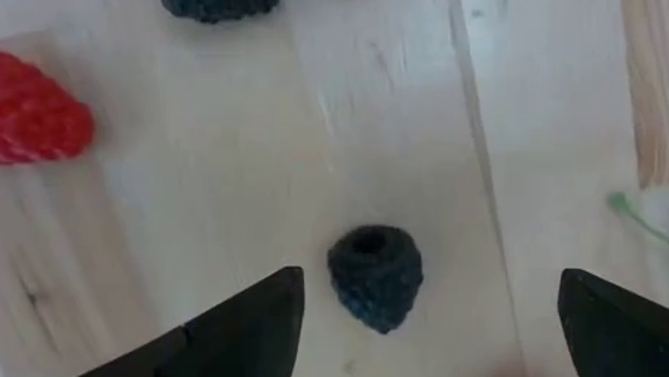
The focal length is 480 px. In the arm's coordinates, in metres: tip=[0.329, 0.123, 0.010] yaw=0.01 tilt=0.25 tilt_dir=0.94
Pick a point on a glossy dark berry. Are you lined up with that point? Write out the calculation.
Glossy dark berry: pixel (376, 263)
Where the gripper would land: (427, 274)
Offset right in the picture ≈ -0.013 m
Offset up in the picture ≈ 0.004 m
Picture right, in the arm's axes = (cos(yaw), sin(yaw)) = (cos(0.01), sin(0.01)) = (1.000, 0.010)
Picture up, in the arm's axes = (-sin(yaw), cos(yaw)) = (-0.010, 1.000)
Move = offset right × picture right + offset up × picture up = -0.013 × (1.000, 0.010) + 0.004 × (-0.010, 1.000) = (-0.013, 0.004) m
Goal = tip + move = (0.329, 0.123) + (-0.013, 0.004) = (0.316, 0.127) m
Distance to move = √((-0.013)² + 0.004²) = 0.014 m
Lined up (within 0.02 m)? 0.014 < 0.02, so yes
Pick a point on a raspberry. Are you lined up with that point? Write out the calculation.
Raspberry: pixel (3, 119)
Where the gripper would land: (427, 274)
Offset right in the picture ≈ -0.087 m
Offset up in the picture ≈ 0.037 m
Picture right, in the arm's axes = (cos(yaw), sin(yaw)) = (cos(0.01), sin(0.01)) = (1.000, 0.010)
Picture up, in the arm's axes = (-sin(yaw), cos(yaw)) = (-0.010, 1.000)
Move = offset right × picture right + offset up × picture up = -0.087 × (1.000, 0.010) + 0.037 × (-0.010, 1.000) = (-0.087, 0.036) m
Goal = tip + move = (0.329, 0.123) + (-0.087, 0.036) = (0.242, 0.159) m
Distance to move = √((-0.087)² + 0.036²) = 0.094 m
Lined up (within 0.02 m)? 0.094 ≥ 0.02, so no
